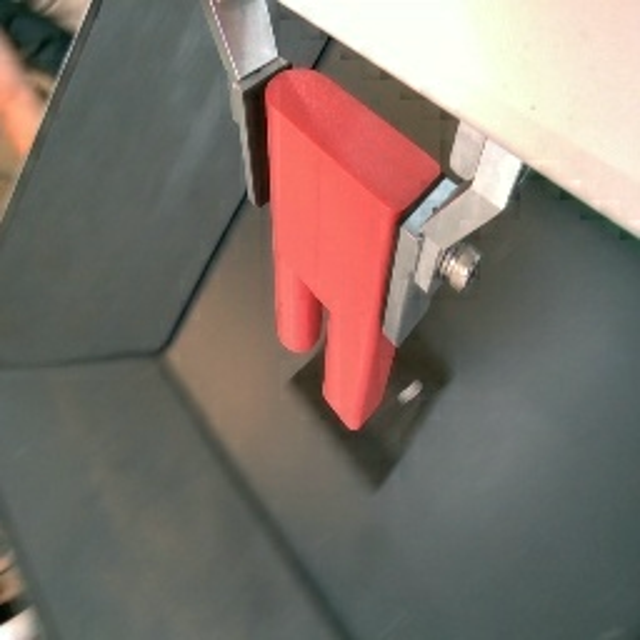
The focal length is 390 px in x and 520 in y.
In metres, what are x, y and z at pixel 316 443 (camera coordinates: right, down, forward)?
(0.004, 0.102, 0.427)

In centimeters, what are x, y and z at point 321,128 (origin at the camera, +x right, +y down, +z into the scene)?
(0.3, -4.5, 12.1)

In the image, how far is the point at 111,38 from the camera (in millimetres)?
405

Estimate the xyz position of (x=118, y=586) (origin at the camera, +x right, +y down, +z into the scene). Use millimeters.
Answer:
(-194, 200, 387)

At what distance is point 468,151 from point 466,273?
0.080 ft

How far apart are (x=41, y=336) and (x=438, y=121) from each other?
50.2 centimetres

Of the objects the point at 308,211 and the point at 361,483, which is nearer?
the point at 308,211

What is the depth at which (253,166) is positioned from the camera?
147 millimetres

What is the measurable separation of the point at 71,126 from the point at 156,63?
0.347 feet

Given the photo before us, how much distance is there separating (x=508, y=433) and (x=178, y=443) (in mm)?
359

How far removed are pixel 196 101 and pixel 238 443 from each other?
0.301 metres

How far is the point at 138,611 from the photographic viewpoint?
380 millimetres

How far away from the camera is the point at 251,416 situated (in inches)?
18.17

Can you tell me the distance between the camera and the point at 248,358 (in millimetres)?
468

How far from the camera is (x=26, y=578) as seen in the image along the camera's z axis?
1.245 feet

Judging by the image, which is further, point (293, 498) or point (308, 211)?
point (293, 498)

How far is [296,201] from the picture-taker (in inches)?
5.42

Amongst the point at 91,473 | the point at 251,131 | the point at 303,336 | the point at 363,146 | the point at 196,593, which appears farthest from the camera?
the point at 91,473

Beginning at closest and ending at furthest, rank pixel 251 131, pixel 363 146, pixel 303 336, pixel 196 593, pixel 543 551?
1. pixel 363 146
2. pixel 251 131
3. pixel 303 336
4. pixel 543 551
5. pixel 196 593

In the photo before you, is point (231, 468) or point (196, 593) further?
point (231, 468)

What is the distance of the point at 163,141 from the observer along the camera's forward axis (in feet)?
1.453

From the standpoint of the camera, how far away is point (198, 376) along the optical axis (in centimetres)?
49.5

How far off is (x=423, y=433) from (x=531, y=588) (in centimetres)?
13.3
